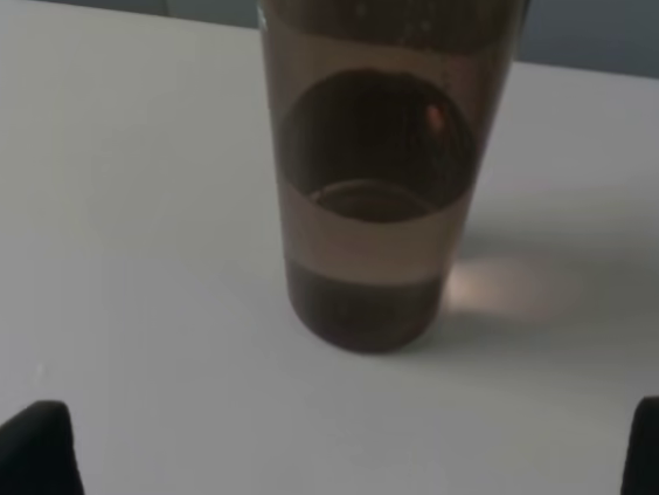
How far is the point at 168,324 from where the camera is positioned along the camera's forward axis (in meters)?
0.269

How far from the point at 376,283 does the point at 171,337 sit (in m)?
0.086

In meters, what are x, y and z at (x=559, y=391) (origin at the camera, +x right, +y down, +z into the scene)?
(0.083, 0.052, 0.258)

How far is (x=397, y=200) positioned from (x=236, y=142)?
14.8 cm

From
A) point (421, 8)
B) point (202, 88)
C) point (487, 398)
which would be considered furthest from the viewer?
point (202, 88)

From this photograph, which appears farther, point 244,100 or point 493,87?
point 244,100

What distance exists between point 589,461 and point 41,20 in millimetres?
337

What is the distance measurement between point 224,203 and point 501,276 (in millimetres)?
121

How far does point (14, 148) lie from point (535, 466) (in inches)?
10.14

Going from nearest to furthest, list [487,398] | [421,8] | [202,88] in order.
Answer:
[421,8]
[487,398]
[202,88]

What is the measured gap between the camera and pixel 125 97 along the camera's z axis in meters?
0.343

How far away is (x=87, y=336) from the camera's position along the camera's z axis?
265mm

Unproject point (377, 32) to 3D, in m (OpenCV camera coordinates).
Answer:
(0.011, -0.048, 0.157)

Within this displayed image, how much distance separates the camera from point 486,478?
0.777ft

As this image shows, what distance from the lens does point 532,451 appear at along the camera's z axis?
0.243 m

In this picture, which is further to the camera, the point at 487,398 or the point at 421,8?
the point at 487,398

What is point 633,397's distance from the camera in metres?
0.257

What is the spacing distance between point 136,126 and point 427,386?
0.182 metres

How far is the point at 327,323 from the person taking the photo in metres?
0.256

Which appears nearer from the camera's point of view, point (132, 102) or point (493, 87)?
point (493, 87)

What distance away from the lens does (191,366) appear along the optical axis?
0.847 ft

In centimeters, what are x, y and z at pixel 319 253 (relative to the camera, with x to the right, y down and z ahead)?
(-0.3, 0.2, 22.8)

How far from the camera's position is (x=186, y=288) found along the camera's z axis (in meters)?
0.279
